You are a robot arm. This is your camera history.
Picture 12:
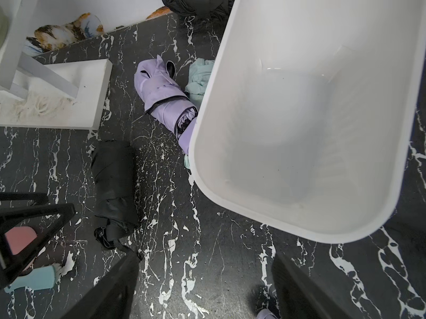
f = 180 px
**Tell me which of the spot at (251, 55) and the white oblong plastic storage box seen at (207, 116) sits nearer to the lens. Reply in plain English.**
the white oblong plastic storage box seen at (207, 116)

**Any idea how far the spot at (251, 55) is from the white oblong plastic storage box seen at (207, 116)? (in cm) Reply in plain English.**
I'd say 13.8cm.

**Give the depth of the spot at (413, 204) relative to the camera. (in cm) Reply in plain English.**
Looks like 24.3cm.

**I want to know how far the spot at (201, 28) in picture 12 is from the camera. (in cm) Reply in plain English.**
37.2cm from the camera.

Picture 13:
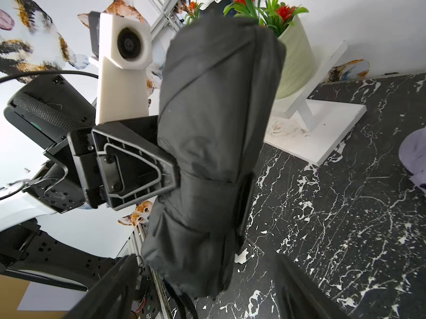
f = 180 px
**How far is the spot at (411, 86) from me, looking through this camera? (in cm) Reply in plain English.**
Looks like 36.8cm.

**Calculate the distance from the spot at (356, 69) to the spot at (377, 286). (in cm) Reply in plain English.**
About 45.1cm, straight-line.

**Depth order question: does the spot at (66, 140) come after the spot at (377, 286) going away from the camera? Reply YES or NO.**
NO.

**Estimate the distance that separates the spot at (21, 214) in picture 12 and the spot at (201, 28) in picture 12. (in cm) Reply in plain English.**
It's about 40.1cm.

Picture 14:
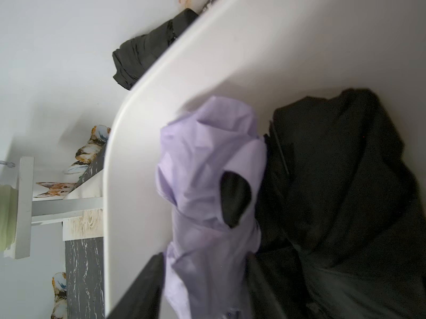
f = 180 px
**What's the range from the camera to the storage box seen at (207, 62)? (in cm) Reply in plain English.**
8.4cm or so.

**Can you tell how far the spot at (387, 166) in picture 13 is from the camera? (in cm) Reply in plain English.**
About 32.3cm from the camera.

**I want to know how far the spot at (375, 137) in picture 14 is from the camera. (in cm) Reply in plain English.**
It's roughly 8.4cm from the lens.

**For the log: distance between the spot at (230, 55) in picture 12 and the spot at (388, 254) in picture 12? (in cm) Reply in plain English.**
Around 30.5cm.

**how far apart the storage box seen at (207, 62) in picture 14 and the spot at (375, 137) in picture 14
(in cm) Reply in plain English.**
Somewhere around 8.3cm.

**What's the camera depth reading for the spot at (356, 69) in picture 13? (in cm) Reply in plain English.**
46.8cm.

